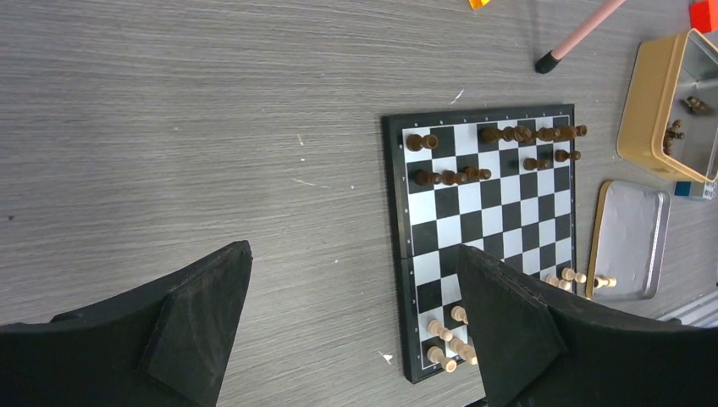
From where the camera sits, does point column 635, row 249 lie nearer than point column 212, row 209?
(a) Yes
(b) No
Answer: b
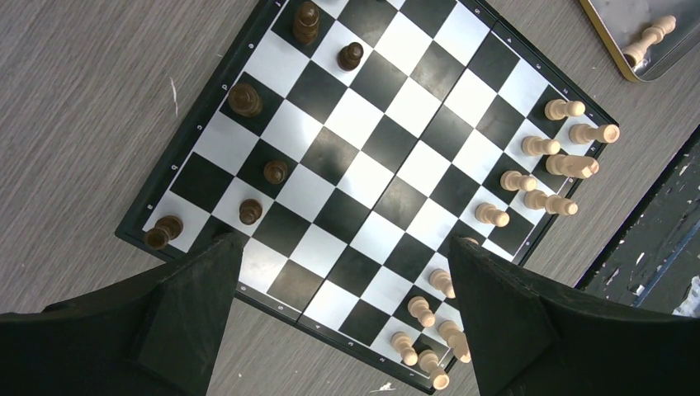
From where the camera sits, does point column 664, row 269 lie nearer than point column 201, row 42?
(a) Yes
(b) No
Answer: b
